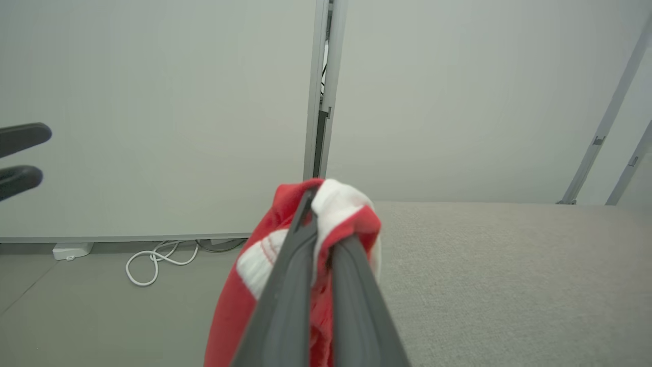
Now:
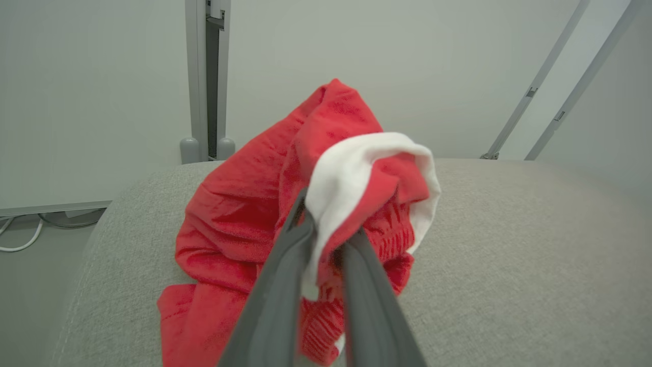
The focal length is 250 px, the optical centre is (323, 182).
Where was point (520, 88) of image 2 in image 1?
[586, 140]
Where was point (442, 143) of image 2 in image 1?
[510, 192]
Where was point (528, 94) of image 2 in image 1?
[596, 142]
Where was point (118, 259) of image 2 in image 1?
hidden
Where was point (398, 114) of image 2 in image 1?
[462, 168]
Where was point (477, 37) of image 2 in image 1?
[529, 100]
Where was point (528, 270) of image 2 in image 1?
[559, 274]
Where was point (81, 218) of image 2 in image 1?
[221, 246]
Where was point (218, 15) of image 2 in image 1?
[326, 110]
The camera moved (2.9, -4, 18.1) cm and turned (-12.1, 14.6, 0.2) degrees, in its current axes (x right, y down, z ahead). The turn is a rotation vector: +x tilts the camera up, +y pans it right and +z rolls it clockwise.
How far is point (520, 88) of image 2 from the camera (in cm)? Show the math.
In image 1: (586, 140)
Lens distortion: too large to triangulate
Estimated depth: about 86.8 cm
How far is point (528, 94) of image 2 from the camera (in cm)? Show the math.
In image 1: (596, 142)
Lens distortion: too large to triangulate
Estimated depth: about 87.7 cm
